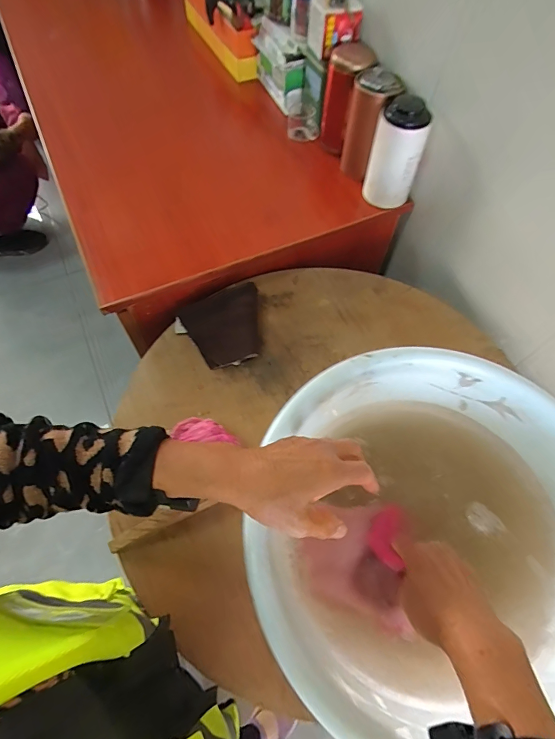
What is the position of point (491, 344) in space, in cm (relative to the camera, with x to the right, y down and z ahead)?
(35.7, -4.1, 65.0)

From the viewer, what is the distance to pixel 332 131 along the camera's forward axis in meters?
0.790

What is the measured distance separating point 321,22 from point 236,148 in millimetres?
515

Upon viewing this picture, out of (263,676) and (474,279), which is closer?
(263,676)

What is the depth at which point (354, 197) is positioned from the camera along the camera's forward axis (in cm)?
78.6

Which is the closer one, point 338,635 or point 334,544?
point 338,635

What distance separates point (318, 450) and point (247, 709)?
97.4 centimetres

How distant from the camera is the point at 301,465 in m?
0.315

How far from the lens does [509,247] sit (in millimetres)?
659

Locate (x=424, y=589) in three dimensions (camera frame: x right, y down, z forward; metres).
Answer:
(0.123, 0.183, 0.325)

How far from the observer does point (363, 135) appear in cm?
70.7

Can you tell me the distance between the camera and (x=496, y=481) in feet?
1.566

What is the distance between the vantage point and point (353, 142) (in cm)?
73.8

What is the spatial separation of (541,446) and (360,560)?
25.4 centimetres

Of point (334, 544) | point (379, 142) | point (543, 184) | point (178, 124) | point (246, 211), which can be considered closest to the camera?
point (334, 544)

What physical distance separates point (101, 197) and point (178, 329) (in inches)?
30.30

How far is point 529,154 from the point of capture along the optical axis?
591 mm

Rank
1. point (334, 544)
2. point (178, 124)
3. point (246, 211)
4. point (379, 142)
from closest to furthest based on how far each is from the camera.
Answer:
point (334, 544) → point (379, 142) → point (178, 124) → point (246, 211)

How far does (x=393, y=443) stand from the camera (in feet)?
1.662

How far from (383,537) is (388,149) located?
0.605 meters

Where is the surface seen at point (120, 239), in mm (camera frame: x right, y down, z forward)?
(-524, -434, 1307)

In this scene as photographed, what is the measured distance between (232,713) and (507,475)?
0.439 metres

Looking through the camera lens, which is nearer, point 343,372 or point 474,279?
point 343,372
